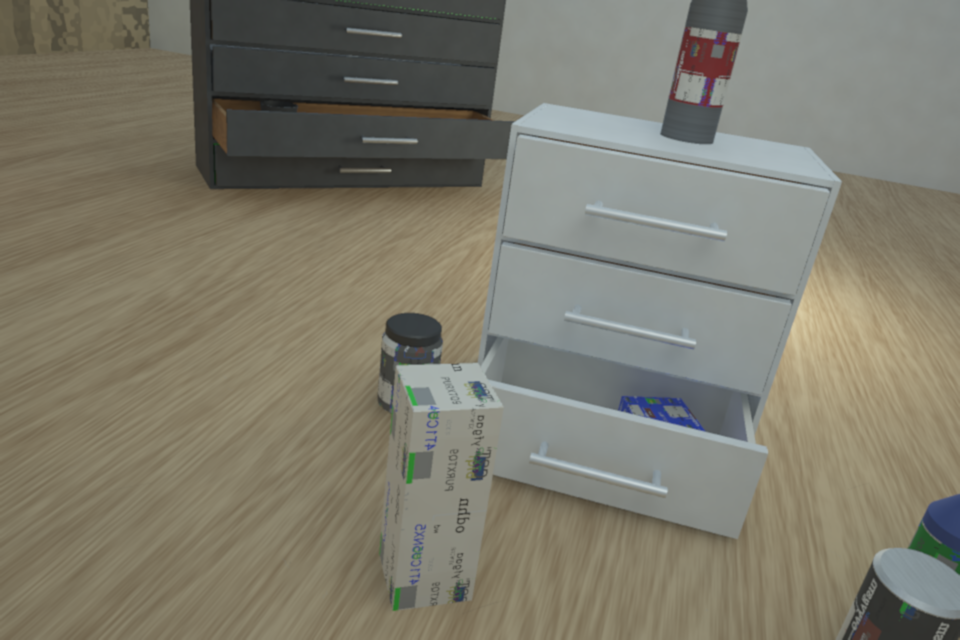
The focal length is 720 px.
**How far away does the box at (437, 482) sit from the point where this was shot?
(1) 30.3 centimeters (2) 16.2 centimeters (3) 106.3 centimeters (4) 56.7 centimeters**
(4)

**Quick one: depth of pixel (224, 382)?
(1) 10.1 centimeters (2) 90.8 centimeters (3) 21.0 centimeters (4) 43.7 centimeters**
(2)

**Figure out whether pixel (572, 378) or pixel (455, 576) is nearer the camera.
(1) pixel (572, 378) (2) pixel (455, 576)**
(2)

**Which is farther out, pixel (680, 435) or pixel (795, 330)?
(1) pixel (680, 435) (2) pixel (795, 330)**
(2)

